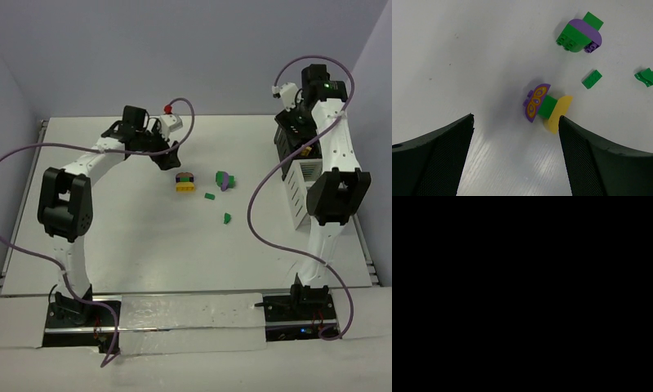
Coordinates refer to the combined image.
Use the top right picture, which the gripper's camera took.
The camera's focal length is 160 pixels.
How far do you reckon the green-and-purple lego at [579, 34] is from pixel [467, 75], in inches?
7.6 inches
Estimate depth: the green-and-purple lego at [579, 34]. I need it in inches.
9.9 inches
what is distance of pixel [638, 134] to the camera
I need it in inches.
10.9 inches
Farther one, pixel [486, 169] or pixel [430, 166]?
pixel [486, 169]
I need the actual distance from pixel [430, 166] to pixel [556, 147], not the on-screen one. I need it in inches.
8.4 inches
How distant is pixel [486, 169] from pixel [638, 134], in inches?
10.5 inches
How far is pixel [605, 72] from where the picture was taken, in inches?
11.1 inches
Range to pixel [556, 147], in inches?
10.3 inches
